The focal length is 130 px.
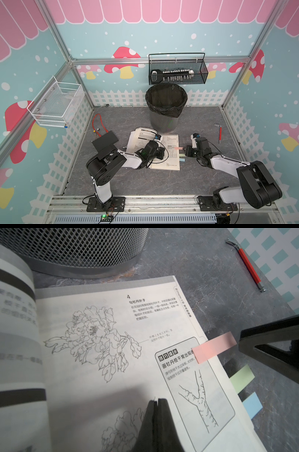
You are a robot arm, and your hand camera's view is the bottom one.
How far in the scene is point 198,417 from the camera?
0.120 m

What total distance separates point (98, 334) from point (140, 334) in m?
0.040

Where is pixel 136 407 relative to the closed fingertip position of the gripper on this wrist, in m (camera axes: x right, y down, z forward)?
(-0.016, 0.004, 0.010)

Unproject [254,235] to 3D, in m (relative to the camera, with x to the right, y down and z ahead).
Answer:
(0.373, -0.346, 0.417)

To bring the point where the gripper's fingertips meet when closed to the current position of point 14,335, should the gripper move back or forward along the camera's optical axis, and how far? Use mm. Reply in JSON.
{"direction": "back", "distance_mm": 25}

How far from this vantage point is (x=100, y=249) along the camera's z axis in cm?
12.9

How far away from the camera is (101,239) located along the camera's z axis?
0.123 metres

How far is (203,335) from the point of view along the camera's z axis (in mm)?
162

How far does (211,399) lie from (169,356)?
2.38 inches

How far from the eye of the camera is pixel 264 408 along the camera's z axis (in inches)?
6.73

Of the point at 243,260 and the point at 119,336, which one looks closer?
the point at 119,336

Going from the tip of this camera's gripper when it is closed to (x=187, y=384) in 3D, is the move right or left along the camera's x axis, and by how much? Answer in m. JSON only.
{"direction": "right", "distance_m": 0.034}

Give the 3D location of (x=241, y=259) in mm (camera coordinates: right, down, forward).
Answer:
(273, -223, 354)

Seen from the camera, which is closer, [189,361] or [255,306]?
[189,361]

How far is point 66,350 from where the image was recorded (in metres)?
0.105

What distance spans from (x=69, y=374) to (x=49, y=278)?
105 mm

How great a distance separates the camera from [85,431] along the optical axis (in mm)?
91

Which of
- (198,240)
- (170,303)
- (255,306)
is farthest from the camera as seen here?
(198,240)

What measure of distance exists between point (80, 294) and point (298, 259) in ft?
1.962

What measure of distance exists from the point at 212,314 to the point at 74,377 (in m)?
0.213

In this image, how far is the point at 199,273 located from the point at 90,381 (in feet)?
0.852

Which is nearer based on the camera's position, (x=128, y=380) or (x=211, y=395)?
(x=128, y=380)

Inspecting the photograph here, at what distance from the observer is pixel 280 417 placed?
0.573ft

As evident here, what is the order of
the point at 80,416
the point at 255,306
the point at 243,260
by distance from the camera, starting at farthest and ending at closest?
the point at 243,260
the point at 255,306
the point at 80,416

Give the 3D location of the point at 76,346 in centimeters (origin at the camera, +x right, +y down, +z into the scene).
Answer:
(-6.1, 0.5, 10.9)

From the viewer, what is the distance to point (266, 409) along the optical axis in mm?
172

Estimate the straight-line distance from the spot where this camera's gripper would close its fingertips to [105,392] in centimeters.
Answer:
4.1
